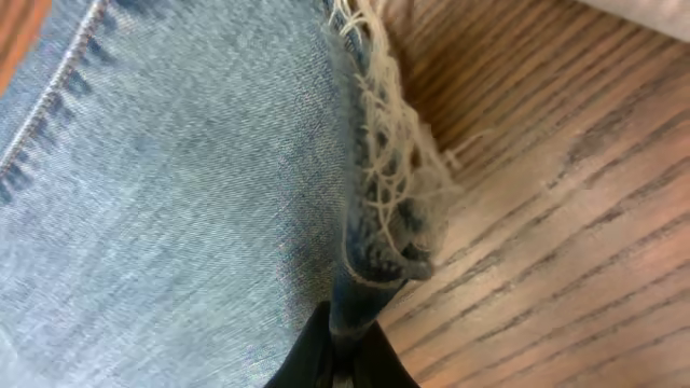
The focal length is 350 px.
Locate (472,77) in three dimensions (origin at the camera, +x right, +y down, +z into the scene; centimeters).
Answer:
(3.0, -2.7, 8.1)

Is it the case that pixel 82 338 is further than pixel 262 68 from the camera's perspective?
Yes

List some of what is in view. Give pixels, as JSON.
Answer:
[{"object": "frayed hem", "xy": [384, 162]}]

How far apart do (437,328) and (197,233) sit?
0.09 metres

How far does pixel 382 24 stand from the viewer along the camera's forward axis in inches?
3.13

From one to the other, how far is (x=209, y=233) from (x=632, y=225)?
0.12 m

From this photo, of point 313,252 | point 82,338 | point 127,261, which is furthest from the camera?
point 82,338

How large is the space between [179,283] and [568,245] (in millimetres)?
130

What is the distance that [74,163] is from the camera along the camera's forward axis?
118 mm

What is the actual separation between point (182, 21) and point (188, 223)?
63mm

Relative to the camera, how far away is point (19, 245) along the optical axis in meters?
0.14

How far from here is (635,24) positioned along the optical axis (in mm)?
70

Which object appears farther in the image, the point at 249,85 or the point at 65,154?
the point at 65,154

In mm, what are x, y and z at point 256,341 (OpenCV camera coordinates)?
(-33, 57, 134)

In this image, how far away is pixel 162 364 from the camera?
15.3 cm

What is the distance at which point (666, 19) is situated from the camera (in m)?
0.07

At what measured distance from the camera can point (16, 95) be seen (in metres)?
0.11

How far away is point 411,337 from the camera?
0.12 metres
